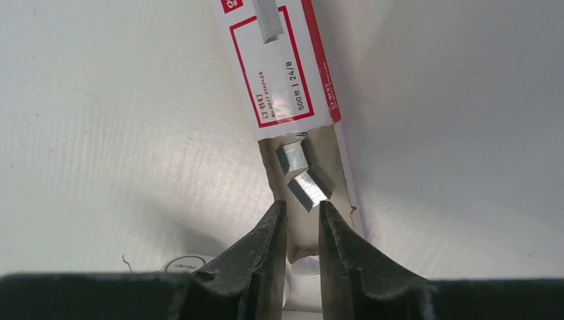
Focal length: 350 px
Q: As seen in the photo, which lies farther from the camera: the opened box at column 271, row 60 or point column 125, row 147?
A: Point column 125, row 147 is the more distant one.
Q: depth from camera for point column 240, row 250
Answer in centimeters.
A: Roughly 9.2 cm from the viewpoint.
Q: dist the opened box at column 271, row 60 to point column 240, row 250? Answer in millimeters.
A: Roughly 78 mm.
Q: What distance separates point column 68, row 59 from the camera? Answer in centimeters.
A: That's 18.8 cm.
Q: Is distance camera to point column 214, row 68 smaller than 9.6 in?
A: yep
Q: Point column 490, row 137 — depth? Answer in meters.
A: Close to 0.138 m.
